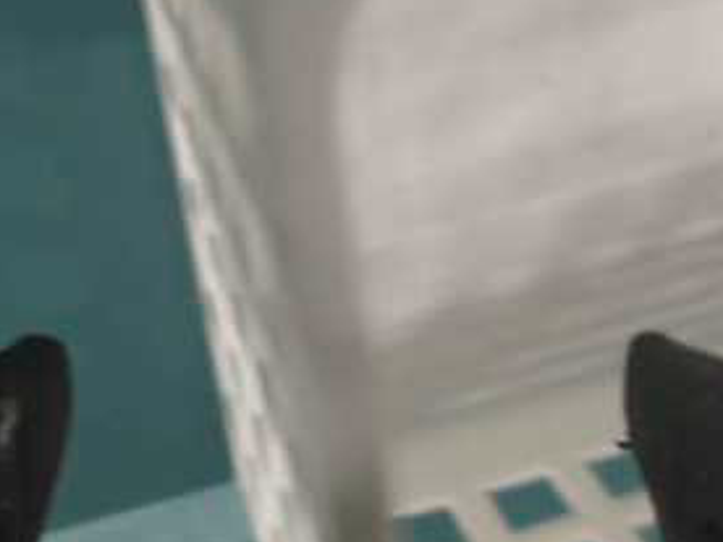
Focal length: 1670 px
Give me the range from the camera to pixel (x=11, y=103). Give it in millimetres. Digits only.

213

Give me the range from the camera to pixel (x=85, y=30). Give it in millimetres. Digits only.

212

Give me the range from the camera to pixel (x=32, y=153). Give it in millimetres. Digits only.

217

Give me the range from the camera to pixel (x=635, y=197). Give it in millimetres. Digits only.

245

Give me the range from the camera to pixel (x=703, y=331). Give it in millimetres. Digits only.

258

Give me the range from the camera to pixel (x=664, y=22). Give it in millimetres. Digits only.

233

